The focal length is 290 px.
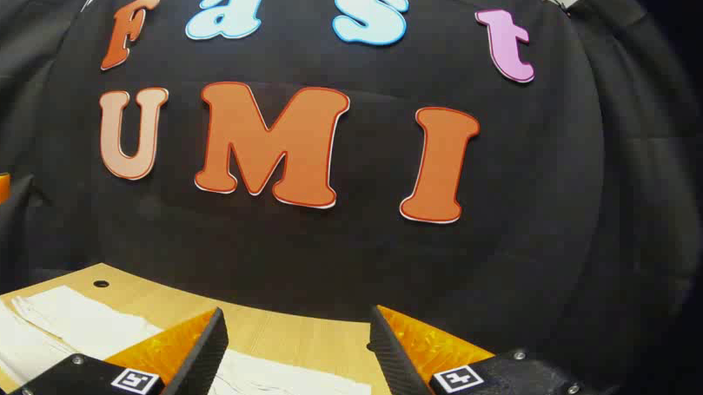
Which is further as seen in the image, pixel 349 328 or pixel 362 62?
pixel 349 328

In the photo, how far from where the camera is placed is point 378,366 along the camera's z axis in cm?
54.1

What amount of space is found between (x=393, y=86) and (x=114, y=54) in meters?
0.819

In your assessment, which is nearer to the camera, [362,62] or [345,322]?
[362,62]

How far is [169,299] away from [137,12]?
1.012m

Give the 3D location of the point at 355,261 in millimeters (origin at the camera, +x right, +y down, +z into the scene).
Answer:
(15, 180, 673)

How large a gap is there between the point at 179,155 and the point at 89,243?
504mm

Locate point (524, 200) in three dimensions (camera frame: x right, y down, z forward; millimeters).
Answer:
(483, 13, 661)

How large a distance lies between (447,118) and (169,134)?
67.9cm

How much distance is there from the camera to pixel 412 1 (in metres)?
0.529

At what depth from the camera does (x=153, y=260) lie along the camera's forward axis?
0.646m

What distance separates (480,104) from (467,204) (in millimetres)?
278

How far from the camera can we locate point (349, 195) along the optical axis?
0.631 meters

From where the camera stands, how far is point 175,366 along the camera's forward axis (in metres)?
0.072

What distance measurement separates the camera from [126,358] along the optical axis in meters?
0.065

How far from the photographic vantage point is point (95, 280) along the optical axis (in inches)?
20.97

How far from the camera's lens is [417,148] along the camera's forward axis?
2.019 feet

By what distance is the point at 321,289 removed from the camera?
2.267ft

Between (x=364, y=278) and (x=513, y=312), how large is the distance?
552 mm

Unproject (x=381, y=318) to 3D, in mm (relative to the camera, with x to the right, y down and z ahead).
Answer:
(19, 73, 136)
